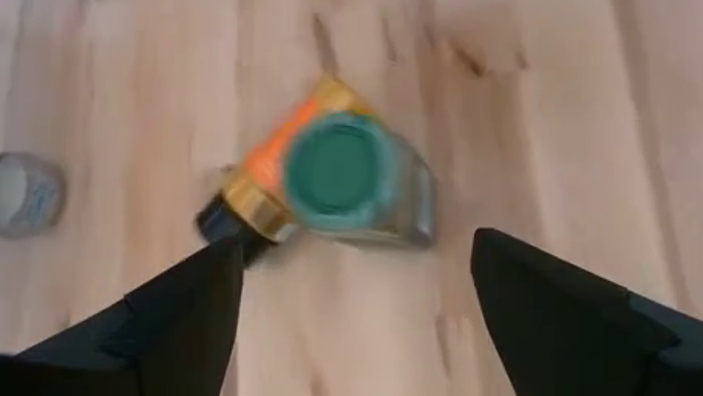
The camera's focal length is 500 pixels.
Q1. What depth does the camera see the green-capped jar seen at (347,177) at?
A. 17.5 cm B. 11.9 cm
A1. A

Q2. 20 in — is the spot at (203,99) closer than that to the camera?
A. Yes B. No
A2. A

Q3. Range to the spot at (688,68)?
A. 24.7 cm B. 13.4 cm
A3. A

